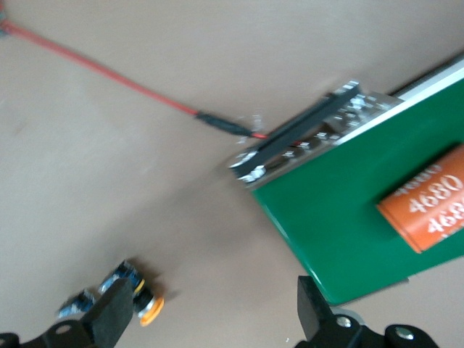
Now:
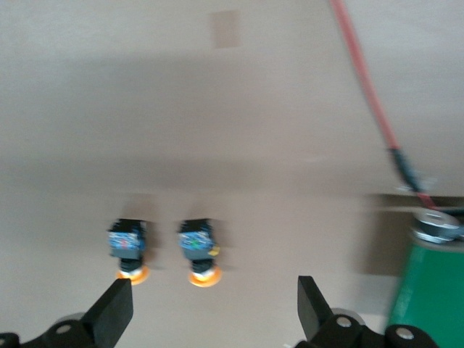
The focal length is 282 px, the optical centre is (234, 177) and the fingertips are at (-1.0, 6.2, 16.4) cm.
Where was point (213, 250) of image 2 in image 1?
[138, 286]
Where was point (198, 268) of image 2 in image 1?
[137, 307]
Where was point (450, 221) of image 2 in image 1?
[252, 151]
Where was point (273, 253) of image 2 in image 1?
[195, 261]
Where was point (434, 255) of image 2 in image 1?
[264, 191]
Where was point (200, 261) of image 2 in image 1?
[137, 300]
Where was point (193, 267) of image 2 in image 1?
[134, 309]
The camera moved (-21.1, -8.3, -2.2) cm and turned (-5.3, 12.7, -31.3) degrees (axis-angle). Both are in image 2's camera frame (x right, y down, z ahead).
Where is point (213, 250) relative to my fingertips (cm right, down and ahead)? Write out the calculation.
Same point in image 1: (138, 286)
Lens distortion: small
Without the rotation = (138, 286) rotated by (5.3, -12.7, 31.3) degrees = (25, 181)
Disparity in x = 25 - 213 = -188 px
Pixels from centre = 25 - 234 = -209 px
Depth = (focal length * move right - pixels from centre * move ahead) / disparity = (282 * (-21.1) - (-209) * (-2.2)) / (-188) = (-5950.2 - 459.8) / (-188) = -6410 / (-188) = 34.1 cm
Right of the camera = (x - centre x) * depth / focal length = (213 - 234) * 34.1 / 282 = -2.5 cm
Down from the camera = (y - centre y) * depth / focal length = (250 - 177) * 34.1 / 282 = 8.8 cm
Offset = (right, down, depth) - fingertips = (-2.5, 8.8, 34.1) - (-1.0, 6.2, 16.4) = (-1.5, 2.6, 17.7) cm
Is that point where the fingertips would close? no
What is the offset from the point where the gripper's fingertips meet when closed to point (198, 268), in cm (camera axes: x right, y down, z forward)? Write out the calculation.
Same point in image 1: (137, 307)
Lens distortion: small
Without the rotation = (137, 307) rotated by (5.3, -12.7, 31.3) degrees = (12, 200)
Disparity in x = 12 - 198 = -186 px
Pixels from centre = 12 - 234 = -222 px
Depth = (focal length * move right - pixels from centre * move ahead) / disparity = (282 * (-21.1) - (-222) * (-2.2)) / (-186) = (-5950.2 - 488.4) / (-186) = -6438.6 / (-186) = 34.6 cm
Right of the camera = (x - centre x) * depth / focal length = (198 - 234) * 34.6 / 282 = -4.4 cm
Down from the camera = (y - centre y) * depth / focal length = (268 - 177) * 34.6 / 282 = 11.2 cm
Offset = (right, down, depth) - fingertips = (-4.4, 11.2, 34.6) - (-1.0, 6.2, 16.4) = (-3.4, 5.0, 18.2) cm
Is that point where the fingertips would close? no
